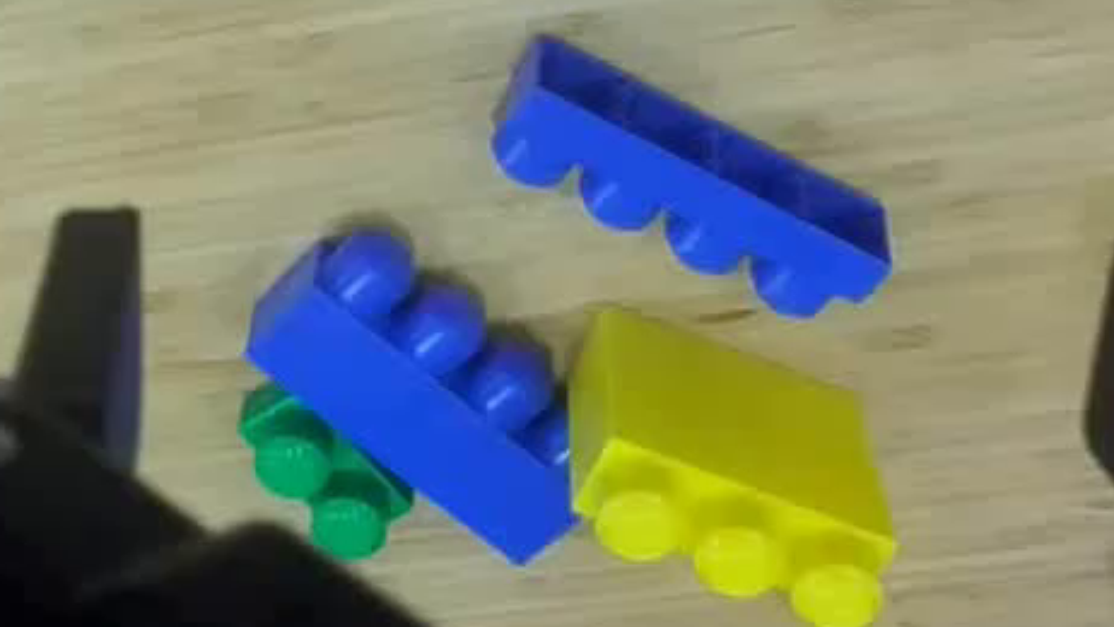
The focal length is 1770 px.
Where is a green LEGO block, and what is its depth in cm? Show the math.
Position in the image: (307, 464)
Opposite edges: (240, 420), (384, 533)
Size in the image = sqrt((384 - 240)**2 + (533 - 420)**2) = 183 px
True size ~ 6.3 cm
Distance from the camera = focal length * true size / size in the image = 1770 * 6.3 / 183 = 60.9 cm
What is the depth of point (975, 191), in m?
0.574
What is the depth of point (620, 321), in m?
0.591
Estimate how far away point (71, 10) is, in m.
0.580
